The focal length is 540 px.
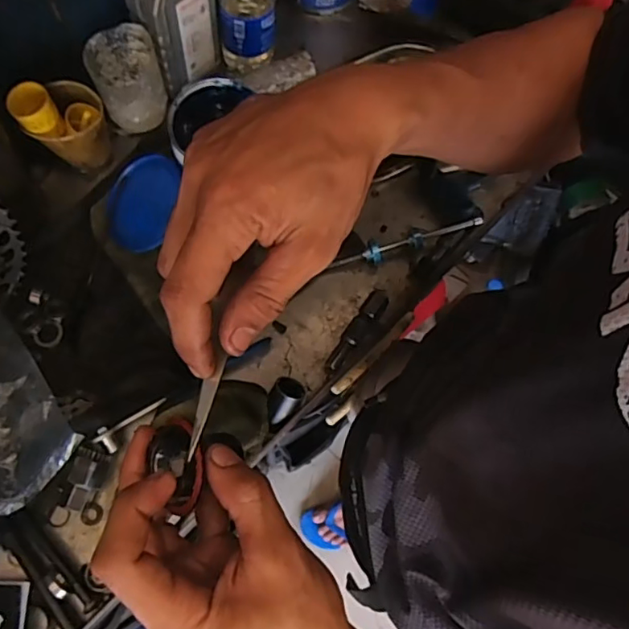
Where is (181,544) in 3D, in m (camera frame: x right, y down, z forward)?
(-0.072, 0.124, 0.285)

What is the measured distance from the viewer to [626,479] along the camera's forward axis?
9.05 inches

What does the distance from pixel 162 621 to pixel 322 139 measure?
0.217 m

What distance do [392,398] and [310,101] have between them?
33.2 cm

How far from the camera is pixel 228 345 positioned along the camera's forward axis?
261mm

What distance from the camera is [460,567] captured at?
369mm

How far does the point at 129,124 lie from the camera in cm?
61.8

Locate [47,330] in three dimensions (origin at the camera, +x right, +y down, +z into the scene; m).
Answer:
(-0.277, 0.017, 0.547)

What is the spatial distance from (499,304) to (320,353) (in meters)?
0.177

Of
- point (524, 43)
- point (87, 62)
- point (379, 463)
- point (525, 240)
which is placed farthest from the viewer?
point (525, 240)

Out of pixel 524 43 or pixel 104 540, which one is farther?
pixel 524 43

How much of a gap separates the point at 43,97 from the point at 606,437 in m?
0.542

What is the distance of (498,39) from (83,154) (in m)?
0.419

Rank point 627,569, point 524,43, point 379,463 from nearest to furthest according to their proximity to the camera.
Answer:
point 627,569 → point 524,43 → point 379,463

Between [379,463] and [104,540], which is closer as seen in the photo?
[104,540]

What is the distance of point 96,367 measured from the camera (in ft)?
1.744

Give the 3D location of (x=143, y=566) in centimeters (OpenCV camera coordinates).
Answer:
(-7.2, 10.6, 22.2)

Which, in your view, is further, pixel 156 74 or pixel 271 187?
pixel 156 74

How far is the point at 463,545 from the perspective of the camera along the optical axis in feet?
1.185

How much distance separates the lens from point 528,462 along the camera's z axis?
0.296m

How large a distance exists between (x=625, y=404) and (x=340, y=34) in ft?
2.042

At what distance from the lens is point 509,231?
1257 mm

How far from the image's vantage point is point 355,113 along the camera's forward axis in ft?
0.829
